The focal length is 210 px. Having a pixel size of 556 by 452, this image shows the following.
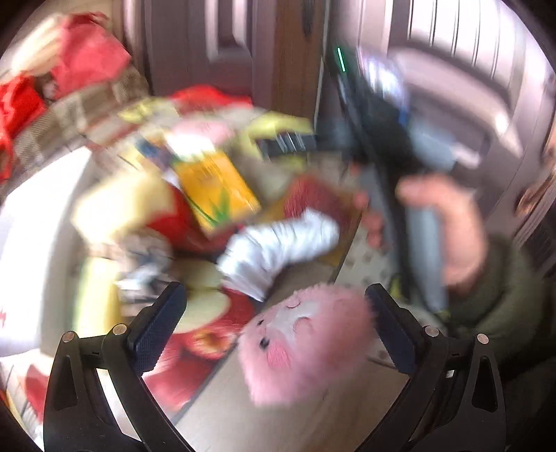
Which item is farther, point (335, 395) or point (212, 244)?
point (212, 244)

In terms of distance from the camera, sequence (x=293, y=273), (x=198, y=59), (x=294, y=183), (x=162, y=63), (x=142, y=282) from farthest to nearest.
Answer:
(x=198, y=59), (x=162, y=63), (x=294, y=183), (x=293, y=273), (x=142, y=282)

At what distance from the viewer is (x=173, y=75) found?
597mm

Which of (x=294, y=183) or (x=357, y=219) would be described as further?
(x=294, y=183)

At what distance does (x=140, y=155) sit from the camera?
0.277 meters

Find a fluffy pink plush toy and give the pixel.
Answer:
[306, 341]

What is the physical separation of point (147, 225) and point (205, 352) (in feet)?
0.303

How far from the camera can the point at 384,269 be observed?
6.56 inches

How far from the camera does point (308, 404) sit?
4.02 inches

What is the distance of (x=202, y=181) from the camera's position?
0.171 m

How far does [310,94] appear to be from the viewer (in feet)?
1.307

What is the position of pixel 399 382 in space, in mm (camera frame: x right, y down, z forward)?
(92, 115, 107)

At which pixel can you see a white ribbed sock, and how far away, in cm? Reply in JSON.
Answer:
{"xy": [281, 250], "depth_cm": 13.7}

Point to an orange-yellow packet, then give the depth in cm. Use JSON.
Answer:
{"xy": [215, 188], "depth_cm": 17.1}

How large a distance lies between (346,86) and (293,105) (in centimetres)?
36.8

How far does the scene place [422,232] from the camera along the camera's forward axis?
11.6 cm

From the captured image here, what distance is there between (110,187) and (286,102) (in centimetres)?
44.8

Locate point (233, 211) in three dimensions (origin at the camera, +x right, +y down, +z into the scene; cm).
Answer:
(-3.3, -1.3, 16.7)

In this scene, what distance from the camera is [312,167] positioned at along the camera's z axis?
0.847ft

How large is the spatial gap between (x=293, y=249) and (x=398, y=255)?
75mm
